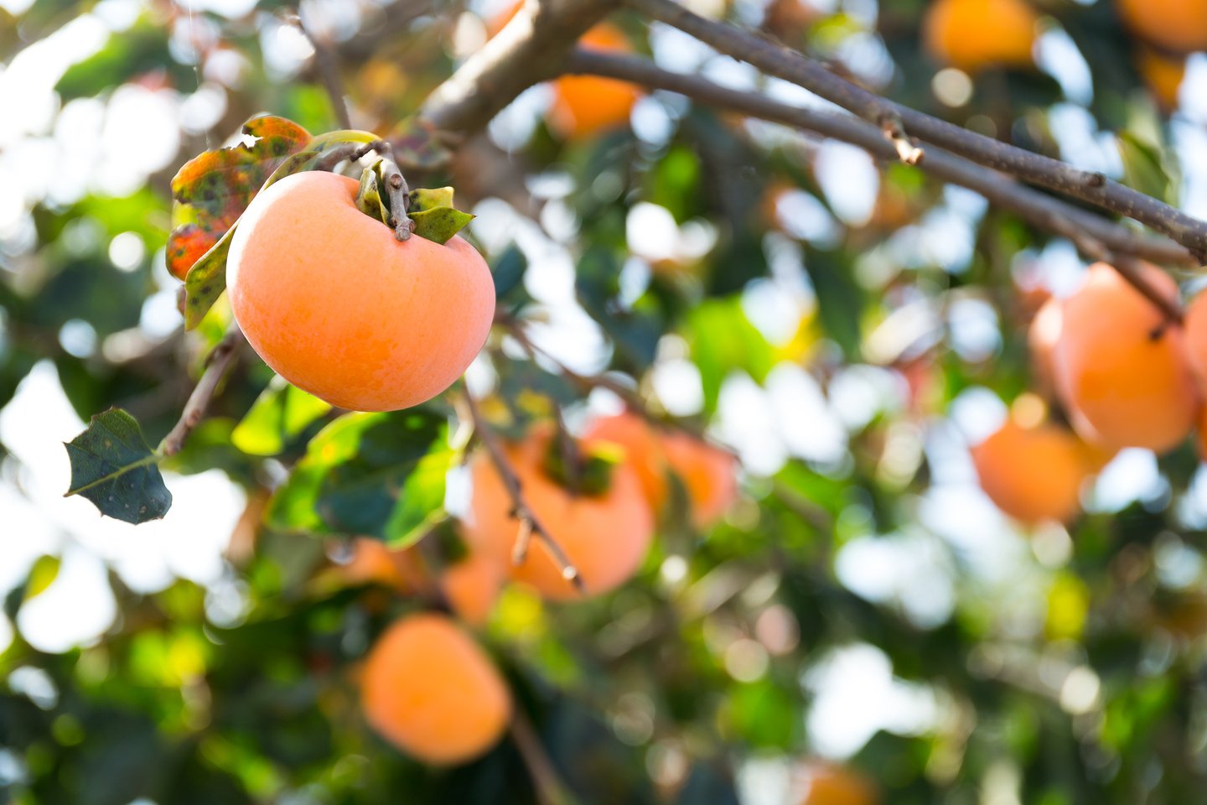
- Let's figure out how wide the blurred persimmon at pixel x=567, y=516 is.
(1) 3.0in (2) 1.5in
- 1
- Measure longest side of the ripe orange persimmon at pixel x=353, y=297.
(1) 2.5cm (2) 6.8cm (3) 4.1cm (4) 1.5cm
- 2
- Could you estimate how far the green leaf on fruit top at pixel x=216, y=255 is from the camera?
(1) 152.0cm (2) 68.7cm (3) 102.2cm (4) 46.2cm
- 4
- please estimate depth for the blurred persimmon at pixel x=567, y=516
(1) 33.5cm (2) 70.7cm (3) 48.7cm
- 2
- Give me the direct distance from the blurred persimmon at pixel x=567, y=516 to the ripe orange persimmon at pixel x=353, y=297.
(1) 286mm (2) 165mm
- 1
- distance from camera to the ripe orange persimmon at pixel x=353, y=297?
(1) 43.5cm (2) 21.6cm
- 1
